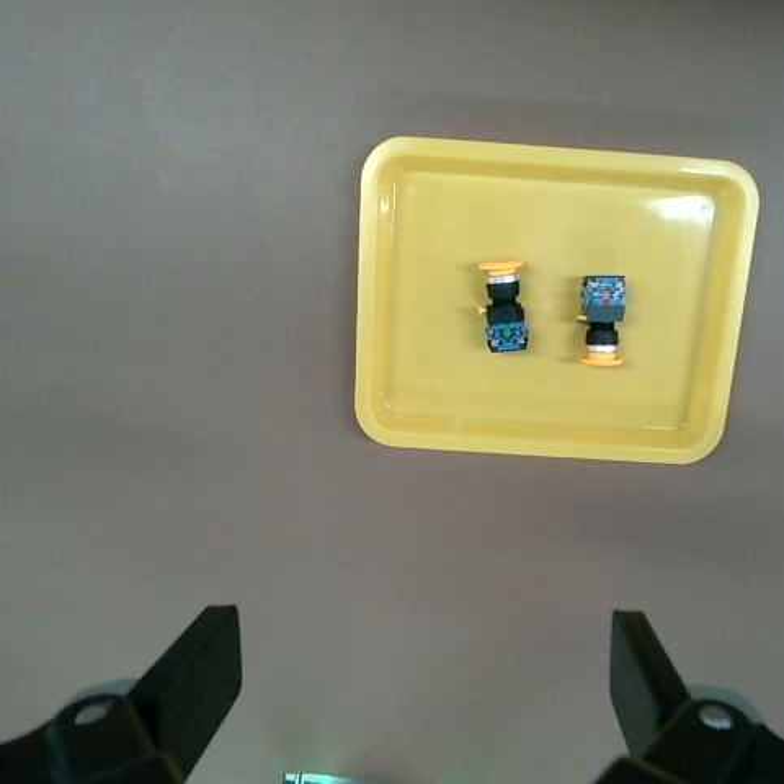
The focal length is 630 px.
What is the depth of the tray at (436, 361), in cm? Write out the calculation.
Physical size ≈ 33.6 cm
Edge pixels: (358, 289), (741, 314)
Size in the image = √((741 − 358)² + (314 − 289)²) = 384 px
Depth = focal length × physical size ÷ size in the image = 630 × 33.6 ÷ 384 = 55.1 cm
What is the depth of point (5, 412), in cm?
58.8
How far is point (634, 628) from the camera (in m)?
0.134
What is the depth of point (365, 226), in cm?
53.1
